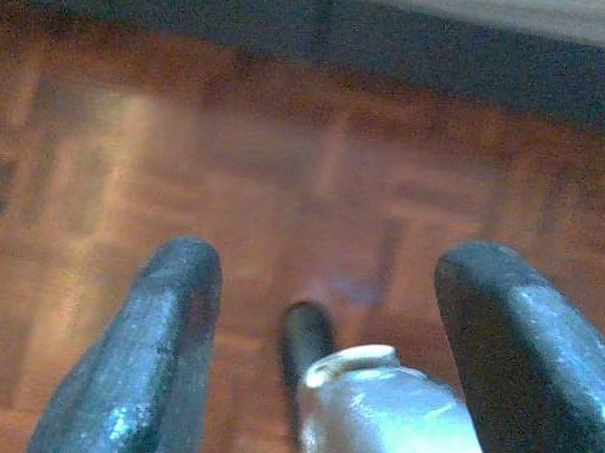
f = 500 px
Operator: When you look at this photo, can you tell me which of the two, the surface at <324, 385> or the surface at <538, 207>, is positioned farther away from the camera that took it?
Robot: the surface at <538, 207>
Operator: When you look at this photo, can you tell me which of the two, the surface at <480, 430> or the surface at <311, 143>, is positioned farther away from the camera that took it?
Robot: the surface at <311, 143>
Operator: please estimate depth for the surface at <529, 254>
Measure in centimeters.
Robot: 65.1 cm
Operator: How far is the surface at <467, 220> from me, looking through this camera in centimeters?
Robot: 64.8 cm
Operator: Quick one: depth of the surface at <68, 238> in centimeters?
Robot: 63.4 cm
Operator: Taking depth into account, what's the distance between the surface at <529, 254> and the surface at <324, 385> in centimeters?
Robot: 44.2 cm
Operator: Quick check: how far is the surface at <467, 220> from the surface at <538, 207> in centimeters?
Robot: 9.9 cm
